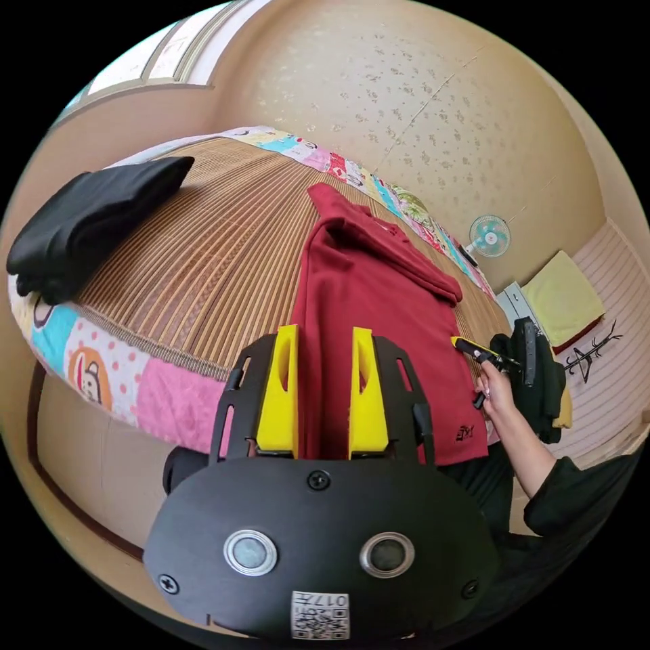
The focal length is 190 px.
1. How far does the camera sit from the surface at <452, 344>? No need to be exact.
39 centimeters
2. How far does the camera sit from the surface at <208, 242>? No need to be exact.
24 centimeters
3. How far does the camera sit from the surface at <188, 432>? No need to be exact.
14 centimeters
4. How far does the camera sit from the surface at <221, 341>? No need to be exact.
18 centimeters
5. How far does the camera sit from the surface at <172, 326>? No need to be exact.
16 centimeters
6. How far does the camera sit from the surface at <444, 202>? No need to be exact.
131 centimeters
